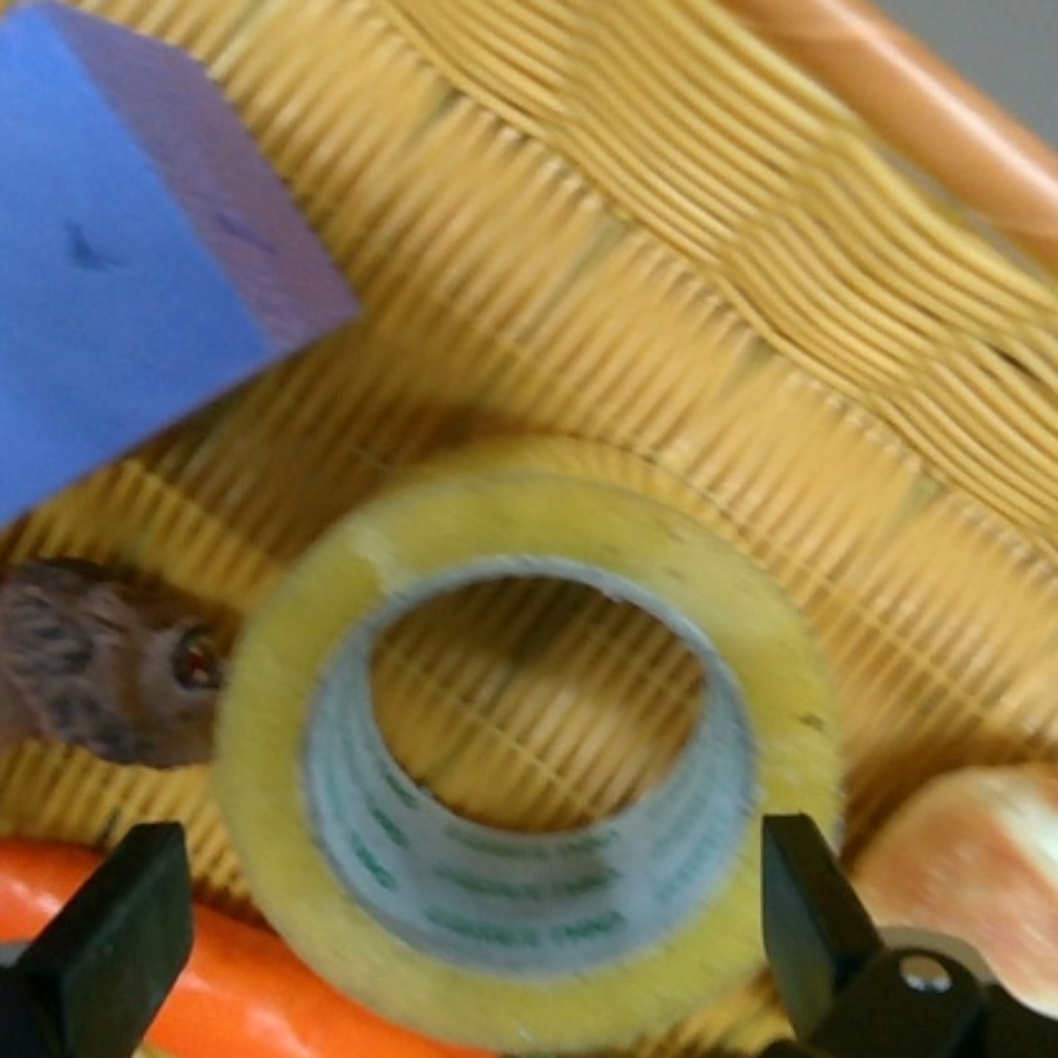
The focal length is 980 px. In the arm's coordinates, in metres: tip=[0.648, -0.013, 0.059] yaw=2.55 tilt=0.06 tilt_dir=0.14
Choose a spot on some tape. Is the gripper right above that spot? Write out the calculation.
Tape: at (525, 739)
Spot straight below the gripper: (503, 704)
Error right in the picture ≈ 0.005 m
Error up in the picture ≈ -0.009 m
Picture right, in the arm's axes = (cos(yaw), sin(yaw)) = (cos(2.55), sin(2.55)) = (-0.830, 0.558)
Picture up, in the arm's axes = (-sin(yaw), cos(yaw)) = (-0.558, -0.830)
Move = error right × picture right + error up × picture up = 0.005 × (-0.830, 0.558) + (-0.009) × (-0.558, -0.830) = (0.001, 0.010) m
Goal = tip + move = (0.648, -0.013) + (0.001, 0.010) = (0.649, -0.003) m
Distance to move = √(0.001² + 0.010²) = 0.010 m
Lined up (within 0.02 m)? 0.010 < 0.02, so yes
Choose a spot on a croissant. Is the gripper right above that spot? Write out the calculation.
Croissant: at (1029, 860)
Spot straight below the gripper: (503, 704)
Error right in the picture ≈ 0.104 m
Error up in the picture ≈ -0.019 m
Picture right, in the arm's axes = (cos(yaw), sin(yaw)) = (cos(2.55), sin(2.55)) = (-0.830, 0.558)
Picture up, in the arm's axes = (-sin(yaw), cos(yaw)) = (-0.558, -0.830)
Move = error right × picture right + error up × picture up = 0.104 × (-0.830, 0.558) + (-0.019) × (-0.558, -0.830) = (-0.076, 0.074) m
Goal = tip + move = (0.648, -0.013) + (-0.076, 0.074) = (0.572, 0.061) m
Distance to move = √((-0.076)² + 0.074²) = 0.106 m
Lined up (within 0.02 m)? 0.106 ≥ 0.02, so no
